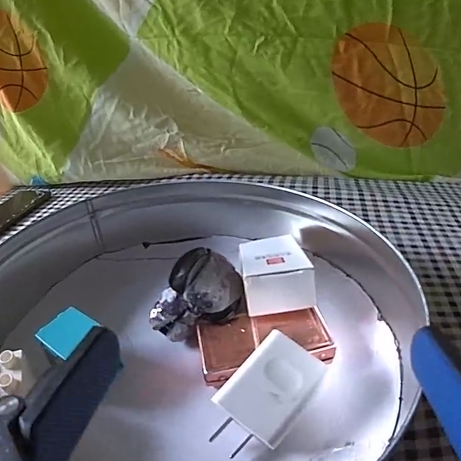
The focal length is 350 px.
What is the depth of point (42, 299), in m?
0.238
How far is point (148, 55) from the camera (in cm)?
38.7
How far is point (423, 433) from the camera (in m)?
0.151
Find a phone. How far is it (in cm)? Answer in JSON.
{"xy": [18, 205], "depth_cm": 39.6}
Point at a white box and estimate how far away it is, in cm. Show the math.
Pixel: (278, 273)
Endpoints: (243, 279), (313, 269)
Apparent size = sqrt((313 - 243)^2 + (279 - 269)^2) = 71 px
Real size ≈ 4.0 cm
Distance from the camera = focal length * real size / apparent size = 350 * 4.0 / 71 = 19.7 cm
